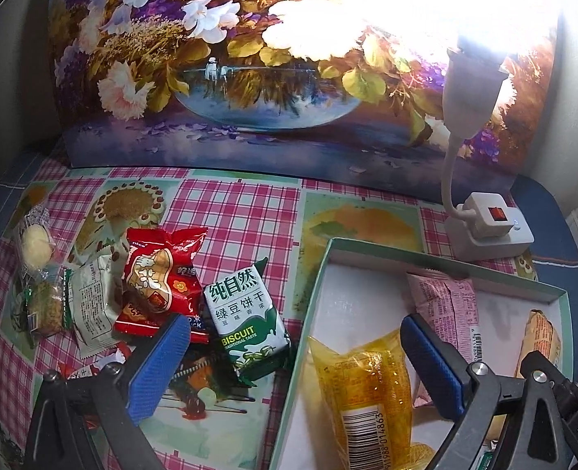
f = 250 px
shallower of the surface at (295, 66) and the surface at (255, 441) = the surface at (255, 441)
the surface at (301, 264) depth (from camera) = 0.199 m
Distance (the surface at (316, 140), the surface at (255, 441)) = 0.248 m
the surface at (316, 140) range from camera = 0.218 m
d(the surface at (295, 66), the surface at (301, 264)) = 0.165 m
